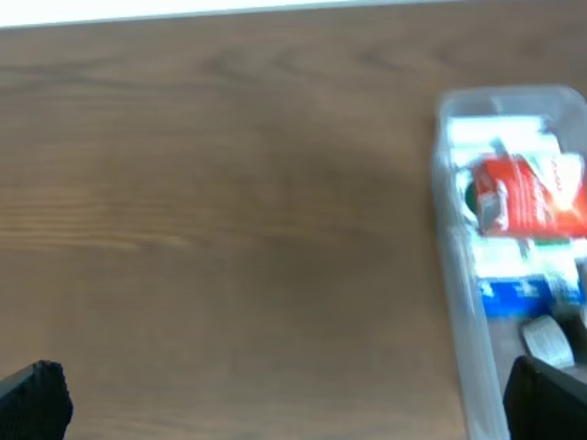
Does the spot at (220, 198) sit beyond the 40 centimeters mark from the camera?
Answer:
Yes.
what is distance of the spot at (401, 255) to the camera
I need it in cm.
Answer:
Roughly 47 centimeters.
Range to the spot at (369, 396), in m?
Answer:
Roughly 0.42 meters.
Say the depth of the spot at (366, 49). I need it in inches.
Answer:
Roughly 23 inches.
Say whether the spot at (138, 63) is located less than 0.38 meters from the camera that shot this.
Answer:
No.
